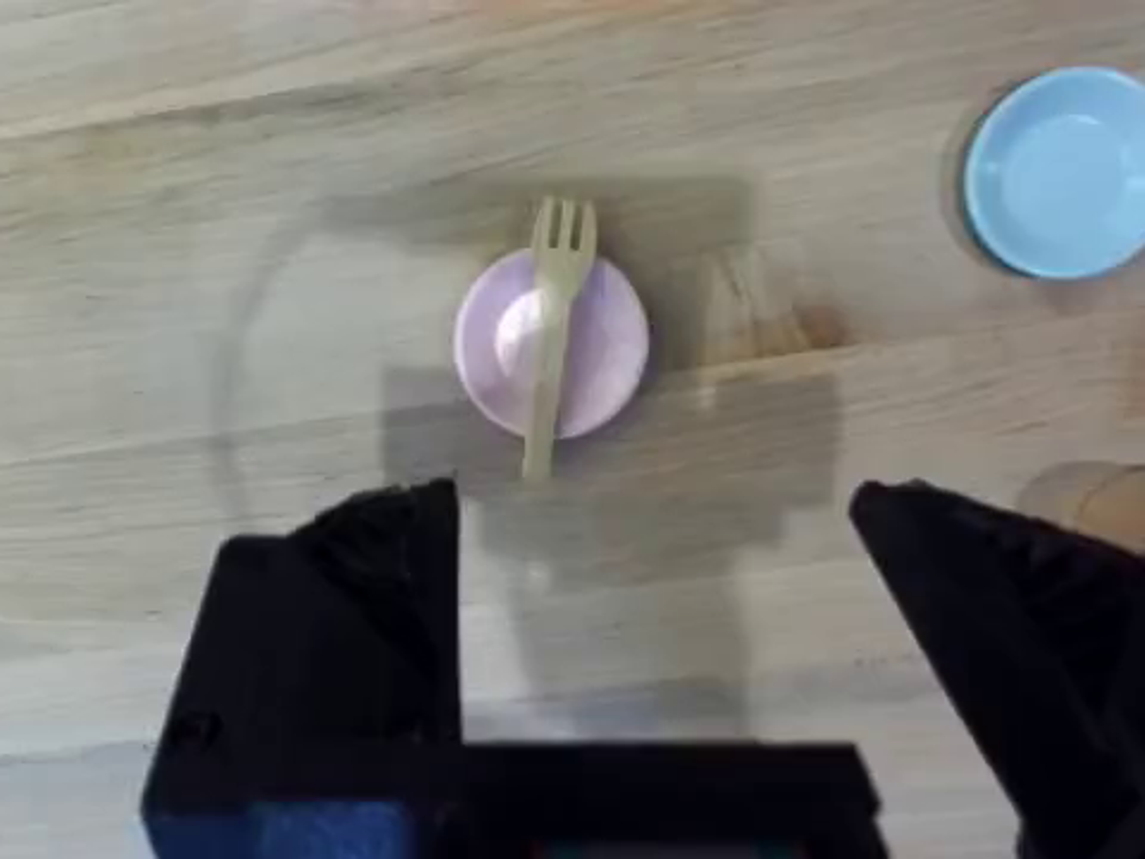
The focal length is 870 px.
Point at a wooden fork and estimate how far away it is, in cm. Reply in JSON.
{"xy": [566, 235], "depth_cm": 34.4}
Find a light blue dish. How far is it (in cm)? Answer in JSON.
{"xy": [1074, 158], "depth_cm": 34.1}
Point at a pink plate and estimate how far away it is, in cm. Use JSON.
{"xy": [497, 318], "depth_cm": 36.2}
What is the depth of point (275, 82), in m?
0.360
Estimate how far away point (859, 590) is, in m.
0.376
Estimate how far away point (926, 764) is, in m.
0.386
